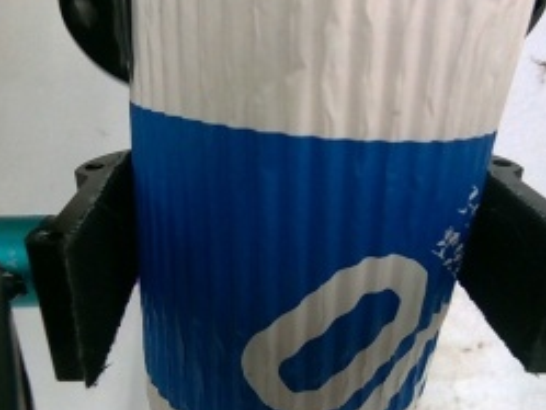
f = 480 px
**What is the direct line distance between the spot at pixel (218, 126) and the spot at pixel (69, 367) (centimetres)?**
4.6 cm

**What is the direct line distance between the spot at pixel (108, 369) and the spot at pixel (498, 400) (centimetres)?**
16.3 cm

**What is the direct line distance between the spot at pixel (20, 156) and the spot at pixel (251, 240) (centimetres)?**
14.0 cm

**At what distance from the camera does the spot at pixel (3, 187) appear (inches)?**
6.7 in

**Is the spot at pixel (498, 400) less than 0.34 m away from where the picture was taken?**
yes

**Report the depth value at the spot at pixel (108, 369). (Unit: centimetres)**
16.8 cm

